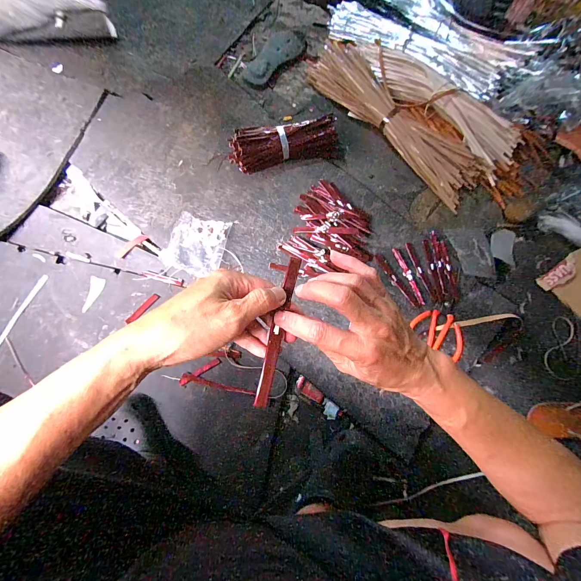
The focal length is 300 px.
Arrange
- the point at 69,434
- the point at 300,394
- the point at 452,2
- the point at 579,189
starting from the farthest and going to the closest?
the point at 452,2
the point at 579,189
the point at 300,394
the point at 69,434

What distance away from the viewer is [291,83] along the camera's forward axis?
803 mm

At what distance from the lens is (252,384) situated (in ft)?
2.020

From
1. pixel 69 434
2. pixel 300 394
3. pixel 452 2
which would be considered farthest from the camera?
pixel 452 2

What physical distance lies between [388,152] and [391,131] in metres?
0.054

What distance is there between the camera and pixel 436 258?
66.0cm

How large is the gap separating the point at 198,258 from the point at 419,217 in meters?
0.519

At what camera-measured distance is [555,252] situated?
0.678 metres

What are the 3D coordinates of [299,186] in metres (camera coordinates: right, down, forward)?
(0.022, -0.248, 0.705)

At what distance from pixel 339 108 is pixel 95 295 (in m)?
0.752

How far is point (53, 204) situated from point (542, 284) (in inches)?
46.10

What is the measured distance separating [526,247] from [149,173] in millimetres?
918

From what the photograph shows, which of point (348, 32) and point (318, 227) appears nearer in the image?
point (318, 227)

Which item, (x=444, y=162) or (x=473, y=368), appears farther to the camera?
(x=444, y=162)

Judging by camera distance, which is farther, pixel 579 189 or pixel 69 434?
pixel 579 189

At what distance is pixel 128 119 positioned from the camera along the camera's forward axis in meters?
0.724

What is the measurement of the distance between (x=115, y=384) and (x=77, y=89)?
89.5 cm

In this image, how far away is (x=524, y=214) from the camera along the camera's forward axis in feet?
2.348

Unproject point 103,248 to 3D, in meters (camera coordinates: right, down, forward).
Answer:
(-0.419, -0.095, 0.663)

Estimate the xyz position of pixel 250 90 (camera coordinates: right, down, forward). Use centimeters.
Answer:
(-10.5, -52.3, 77.1)

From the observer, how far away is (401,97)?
2.496ft

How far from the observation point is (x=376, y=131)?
76.0 centimetres

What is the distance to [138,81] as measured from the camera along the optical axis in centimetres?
75.6
